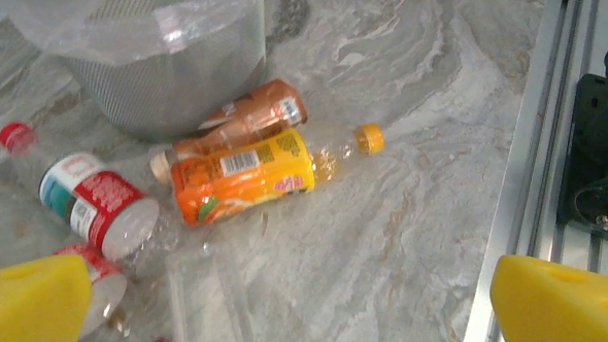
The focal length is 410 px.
- If the aluminium rail seen at (526, 189) were knocked straight sideways toward the closer of the photo's left and right edges, which edge would it head for, right or left?
- right
- If the aim is to nudge the orange bottle seen at (242, 175) so it ends up nearer the aluminium rail seen at (526, 189), should the gripper contact the orange bottle seen at (242, 175) on its left or right side from the camera's perspective?
- left
